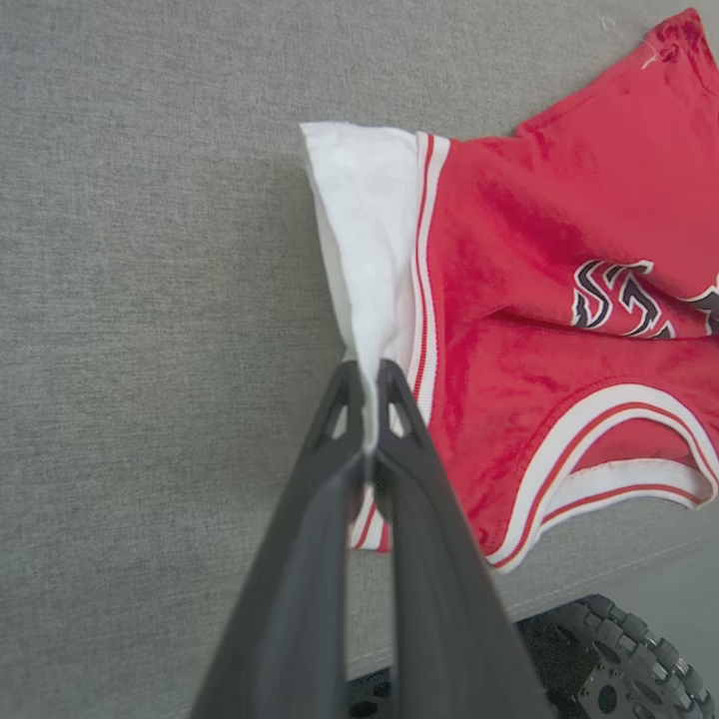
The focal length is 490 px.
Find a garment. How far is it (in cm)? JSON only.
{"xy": [575, 261], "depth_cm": 22.4}
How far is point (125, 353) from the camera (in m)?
0.16
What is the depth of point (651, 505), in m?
0.26
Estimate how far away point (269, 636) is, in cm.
5.3
